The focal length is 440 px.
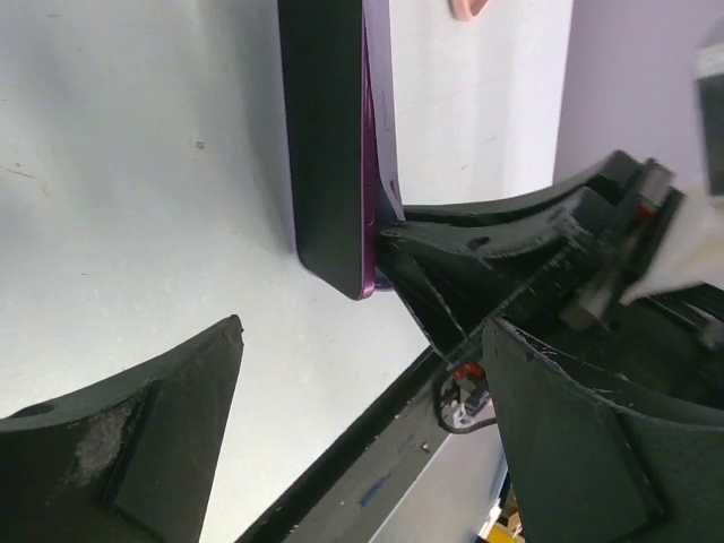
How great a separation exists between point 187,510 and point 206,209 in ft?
0.47

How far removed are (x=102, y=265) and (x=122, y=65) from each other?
0.08 meters

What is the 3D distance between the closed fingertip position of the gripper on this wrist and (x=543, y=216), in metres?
0.07

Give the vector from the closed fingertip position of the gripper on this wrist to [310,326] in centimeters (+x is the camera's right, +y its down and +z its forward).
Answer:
(-3.5, 1.6, 14.5)

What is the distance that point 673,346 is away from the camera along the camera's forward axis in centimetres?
14.6

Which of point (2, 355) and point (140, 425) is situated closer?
point (140, 425)

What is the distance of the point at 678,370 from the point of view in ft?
0.48

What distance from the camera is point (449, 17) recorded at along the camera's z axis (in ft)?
1.08

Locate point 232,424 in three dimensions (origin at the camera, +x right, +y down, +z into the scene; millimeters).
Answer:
(-79, 89, 261)

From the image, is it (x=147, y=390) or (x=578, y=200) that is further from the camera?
(x=578, y=200)

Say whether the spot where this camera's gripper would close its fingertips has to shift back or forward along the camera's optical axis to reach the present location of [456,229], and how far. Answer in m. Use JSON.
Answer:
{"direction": "forward", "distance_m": 0.036}

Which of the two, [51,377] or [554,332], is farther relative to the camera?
[51,377]

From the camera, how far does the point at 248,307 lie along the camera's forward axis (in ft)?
0.81

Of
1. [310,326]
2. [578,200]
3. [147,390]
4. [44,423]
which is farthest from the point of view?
[310,326]

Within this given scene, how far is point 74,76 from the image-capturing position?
0.513 ft

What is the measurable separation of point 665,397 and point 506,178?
1.464 feet

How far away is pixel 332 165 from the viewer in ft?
0.67

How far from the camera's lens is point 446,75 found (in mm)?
345

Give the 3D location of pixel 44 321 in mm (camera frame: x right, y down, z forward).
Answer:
(-124, 18, 168)

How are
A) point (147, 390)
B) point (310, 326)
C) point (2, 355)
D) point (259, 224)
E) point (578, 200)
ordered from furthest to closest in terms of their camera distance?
point (310, 326), point (259, 224), point (2, 355), point (578, 200), point (147, 390)

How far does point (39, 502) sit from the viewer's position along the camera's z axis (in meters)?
0.06

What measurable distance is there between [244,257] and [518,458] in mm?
171

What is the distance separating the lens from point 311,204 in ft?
0.76

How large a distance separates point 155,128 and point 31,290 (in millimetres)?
79

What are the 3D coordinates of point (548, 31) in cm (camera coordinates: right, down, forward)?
(20.0, -26.8, 48.2)

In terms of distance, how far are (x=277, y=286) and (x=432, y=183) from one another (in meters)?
0.17

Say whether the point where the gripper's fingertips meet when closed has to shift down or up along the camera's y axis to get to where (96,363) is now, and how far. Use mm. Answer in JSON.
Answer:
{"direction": "down", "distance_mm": 20}
